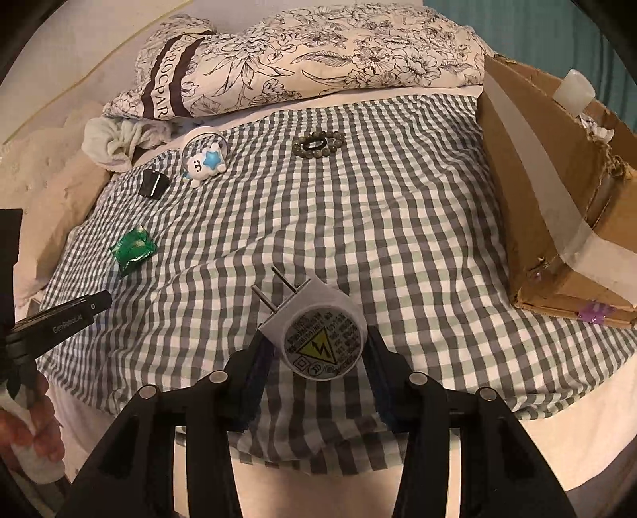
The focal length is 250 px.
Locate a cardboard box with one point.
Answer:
[557, 199]

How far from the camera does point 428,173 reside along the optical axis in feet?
0.823

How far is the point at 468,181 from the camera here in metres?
0.220

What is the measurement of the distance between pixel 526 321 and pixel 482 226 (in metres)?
0.101

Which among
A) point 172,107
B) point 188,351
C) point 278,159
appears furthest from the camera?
point 172,107

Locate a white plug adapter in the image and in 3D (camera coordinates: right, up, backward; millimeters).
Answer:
[319,333], at (0, -26, -95)

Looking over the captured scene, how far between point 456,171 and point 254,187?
24.6cm

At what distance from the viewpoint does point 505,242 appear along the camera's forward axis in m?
0.181

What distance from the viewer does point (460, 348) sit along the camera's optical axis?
0.483 ft

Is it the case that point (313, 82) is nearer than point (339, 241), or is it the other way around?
point (339, 241)

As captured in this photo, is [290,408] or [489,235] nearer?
[290,408]

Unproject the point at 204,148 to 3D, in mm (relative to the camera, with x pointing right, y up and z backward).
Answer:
(-174, 182, -314)

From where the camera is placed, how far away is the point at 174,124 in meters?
0.537

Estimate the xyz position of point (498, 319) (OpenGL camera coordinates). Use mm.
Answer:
(139, -40, -151)

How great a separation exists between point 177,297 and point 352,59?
55.3 cm

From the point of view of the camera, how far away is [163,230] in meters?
0.285

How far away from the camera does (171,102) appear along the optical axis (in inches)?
15.92

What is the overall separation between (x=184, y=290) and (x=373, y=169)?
9.89 inches

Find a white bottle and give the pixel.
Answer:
[573,90]

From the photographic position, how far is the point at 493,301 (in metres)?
0.162
